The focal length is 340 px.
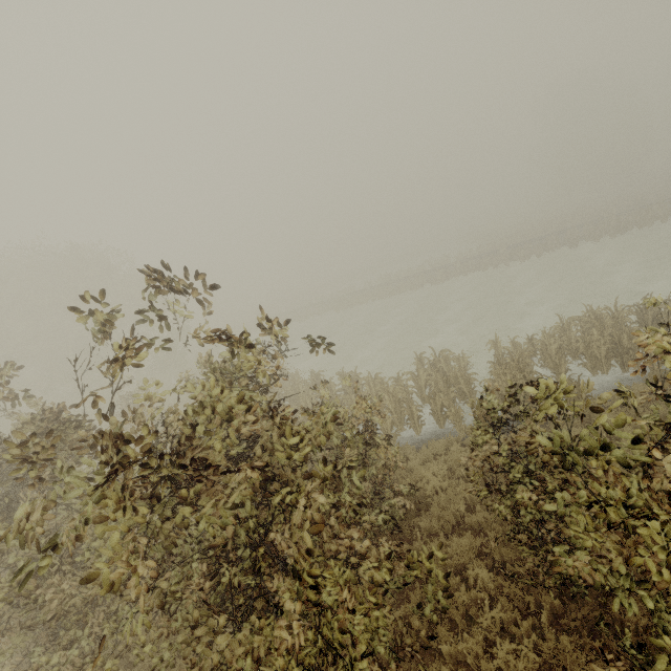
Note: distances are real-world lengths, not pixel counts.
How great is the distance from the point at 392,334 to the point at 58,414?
2239cm

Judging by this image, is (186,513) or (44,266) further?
(44,266)

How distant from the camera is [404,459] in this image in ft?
35.3

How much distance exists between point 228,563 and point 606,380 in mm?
12958

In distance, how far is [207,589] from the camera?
13.6 ft

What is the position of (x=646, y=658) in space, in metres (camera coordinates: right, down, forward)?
(3.55, 3.69, 3.83)

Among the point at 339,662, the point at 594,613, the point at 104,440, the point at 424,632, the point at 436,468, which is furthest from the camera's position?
the point at 436,468

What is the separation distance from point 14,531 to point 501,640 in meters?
7.24

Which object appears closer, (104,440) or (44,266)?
(104,440)

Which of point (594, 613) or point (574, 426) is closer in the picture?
point (594, 613)

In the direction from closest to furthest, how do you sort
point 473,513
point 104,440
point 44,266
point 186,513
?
point 104,440
point 186,513
point 473,513
point 44,266

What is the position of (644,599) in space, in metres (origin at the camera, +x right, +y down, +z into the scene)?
(2.10, 1.79, 2.28)

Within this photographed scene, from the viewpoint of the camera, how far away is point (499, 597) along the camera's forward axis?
596cm

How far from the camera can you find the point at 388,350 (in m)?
23.4

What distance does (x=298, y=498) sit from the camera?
362cm

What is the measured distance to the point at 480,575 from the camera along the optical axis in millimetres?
6402
